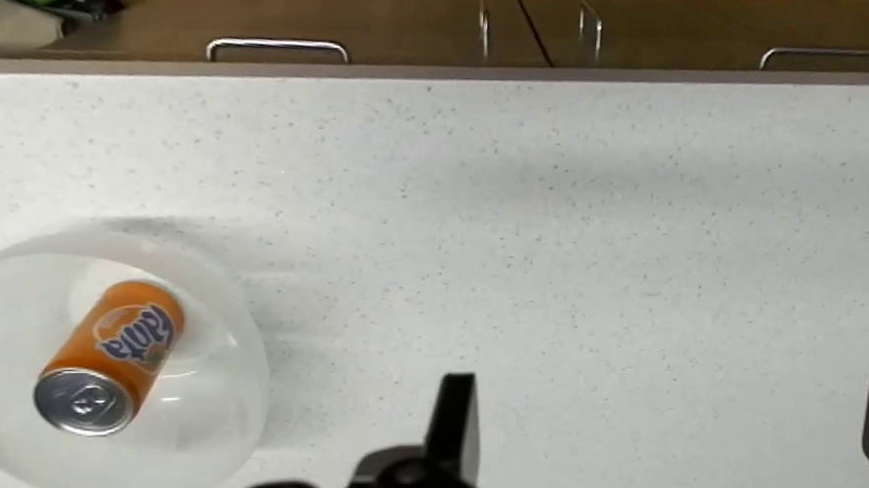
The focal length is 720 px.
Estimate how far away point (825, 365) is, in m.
0.615
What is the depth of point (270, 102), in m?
0.454
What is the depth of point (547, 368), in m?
0.587
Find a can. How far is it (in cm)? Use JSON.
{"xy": [95, 381], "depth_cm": 42.7}
